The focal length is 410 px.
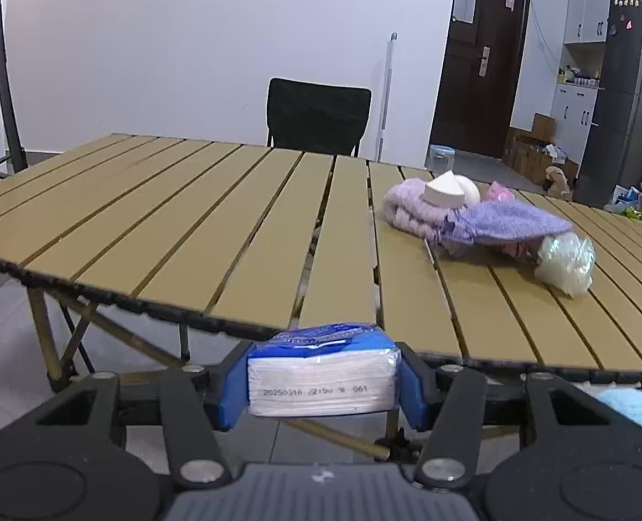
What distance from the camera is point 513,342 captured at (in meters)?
0.28

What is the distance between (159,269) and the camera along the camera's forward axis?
1.045 ft

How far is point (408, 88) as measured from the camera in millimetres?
1770

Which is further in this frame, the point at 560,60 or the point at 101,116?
the point at 560,60

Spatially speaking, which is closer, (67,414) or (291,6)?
(67,414)

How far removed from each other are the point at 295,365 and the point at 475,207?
336 mm

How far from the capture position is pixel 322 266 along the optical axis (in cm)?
36.1

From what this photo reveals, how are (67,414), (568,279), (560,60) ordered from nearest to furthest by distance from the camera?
1. (67,414)
2. (568,279)
3. (560,60)

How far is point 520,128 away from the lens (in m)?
3.87

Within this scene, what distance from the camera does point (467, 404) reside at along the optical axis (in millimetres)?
84

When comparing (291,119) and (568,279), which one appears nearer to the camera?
(568,279)

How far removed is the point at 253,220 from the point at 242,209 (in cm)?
3.3

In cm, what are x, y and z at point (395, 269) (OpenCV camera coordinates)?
(6.8, 0.8, 37.2)

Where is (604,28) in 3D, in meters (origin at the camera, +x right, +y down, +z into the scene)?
(2.501, -2.031, 2.568)

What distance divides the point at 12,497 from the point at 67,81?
2.51 m

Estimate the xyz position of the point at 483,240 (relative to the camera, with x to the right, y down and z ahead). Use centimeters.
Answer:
(15.4, -1.9, 37.2)

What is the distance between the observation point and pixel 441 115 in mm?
3928

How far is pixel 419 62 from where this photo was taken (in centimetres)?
171.1

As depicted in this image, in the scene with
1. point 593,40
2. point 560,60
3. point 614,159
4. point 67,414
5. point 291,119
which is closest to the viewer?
point 67,414

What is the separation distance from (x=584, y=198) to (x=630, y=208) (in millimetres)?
635

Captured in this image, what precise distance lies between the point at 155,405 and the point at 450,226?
13.07 inches

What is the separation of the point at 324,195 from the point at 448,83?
387.5cm

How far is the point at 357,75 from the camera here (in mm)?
1768
